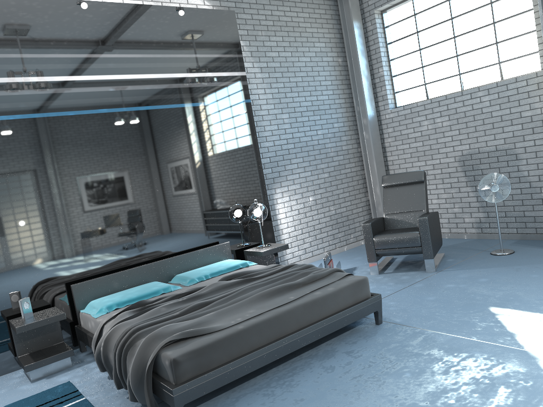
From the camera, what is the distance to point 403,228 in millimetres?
5689

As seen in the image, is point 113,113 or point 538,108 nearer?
point 113,113

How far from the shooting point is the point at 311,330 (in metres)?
3.44

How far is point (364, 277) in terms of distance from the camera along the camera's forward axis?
3.89 metres

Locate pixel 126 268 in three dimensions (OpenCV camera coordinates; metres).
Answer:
(-1.55, 0.70, 5.04)

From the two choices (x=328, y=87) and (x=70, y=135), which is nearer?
(x=70, y=135)

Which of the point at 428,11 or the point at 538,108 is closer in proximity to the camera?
the point at 538,108

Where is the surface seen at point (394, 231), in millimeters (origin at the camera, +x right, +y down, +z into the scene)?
(1436, 330, 5477)

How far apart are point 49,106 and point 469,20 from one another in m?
5.23

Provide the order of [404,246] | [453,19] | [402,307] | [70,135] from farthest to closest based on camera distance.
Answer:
[453,19], [404,246], [70,135], [402,307]

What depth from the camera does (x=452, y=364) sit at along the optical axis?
3.04 m

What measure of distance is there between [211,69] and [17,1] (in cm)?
213

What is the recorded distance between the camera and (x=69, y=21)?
480 centimetres

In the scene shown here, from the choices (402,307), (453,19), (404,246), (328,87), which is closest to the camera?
(402,307)

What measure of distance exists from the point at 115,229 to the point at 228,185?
149 centimetres

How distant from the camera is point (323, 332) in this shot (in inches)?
139

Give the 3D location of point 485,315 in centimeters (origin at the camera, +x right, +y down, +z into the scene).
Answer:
(171, 89, 375)

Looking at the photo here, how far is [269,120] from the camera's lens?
6447 mm

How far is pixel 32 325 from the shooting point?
4033 mm

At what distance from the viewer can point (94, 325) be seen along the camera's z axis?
4.18 meters

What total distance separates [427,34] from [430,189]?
221cm

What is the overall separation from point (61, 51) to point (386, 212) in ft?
13.5

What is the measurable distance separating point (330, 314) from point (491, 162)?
370 cm
